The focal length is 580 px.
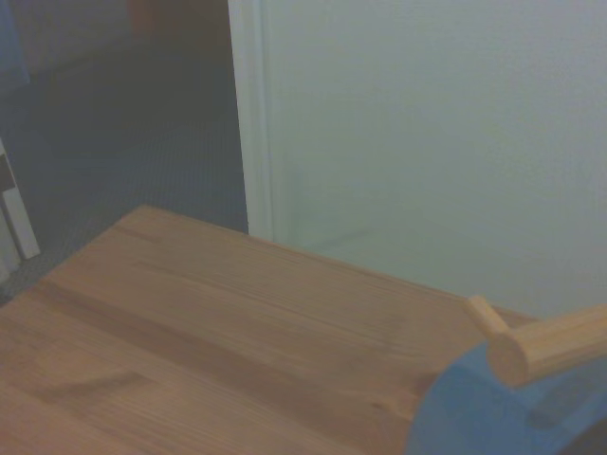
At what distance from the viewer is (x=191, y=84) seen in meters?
2.594

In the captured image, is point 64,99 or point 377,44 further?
point 64,99

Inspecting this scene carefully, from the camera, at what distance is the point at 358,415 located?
0.372m

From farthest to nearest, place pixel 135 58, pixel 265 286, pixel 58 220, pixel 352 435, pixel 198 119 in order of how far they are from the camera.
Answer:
pixel 135 58 > pixel 198 119 > pixel 58 220 > pixel 265 286 > pixel 352 435

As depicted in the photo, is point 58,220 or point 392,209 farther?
point 58,220

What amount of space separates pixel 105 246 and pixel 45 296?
0.067m

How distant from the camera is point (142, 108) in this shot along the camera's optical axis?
7.914 ft

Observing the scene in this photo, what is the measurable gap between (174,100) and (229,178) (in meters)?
0.704

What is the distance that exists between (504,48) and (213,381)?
435 mm

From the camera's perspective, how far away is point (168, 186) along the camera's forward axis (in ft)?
6.301

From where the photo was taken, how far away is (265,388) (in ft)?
1.281

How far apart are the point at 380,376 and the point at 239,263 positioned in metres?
0.161

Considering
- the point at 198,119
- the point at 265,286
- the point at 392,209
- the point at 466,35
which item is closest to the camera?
the point at 265,286

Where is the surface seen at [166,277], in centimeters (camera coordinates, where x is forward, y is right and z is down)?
(48.2, -11.2, 3.9)

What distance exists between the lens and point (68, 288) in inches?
18.72

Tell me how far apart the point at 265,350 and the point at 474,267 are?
16.24 inches

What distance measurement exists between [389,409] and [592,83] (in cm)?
39.5

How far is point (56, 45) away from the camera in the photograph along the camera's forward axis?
2.739m

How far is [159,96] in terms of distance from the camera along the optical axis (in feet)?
8.199

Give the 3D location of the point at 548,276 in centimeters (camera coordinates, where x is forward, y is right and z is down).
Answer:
(70.1, 29.4, 5.5)

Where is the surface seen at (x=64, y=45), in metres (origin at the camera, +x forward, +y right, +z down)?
(2.776, -1.116, -0.878)

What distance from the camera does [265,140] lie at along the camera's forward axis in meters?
0.781

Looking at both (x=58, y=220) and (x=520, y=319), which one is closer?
(x=520, y=319)
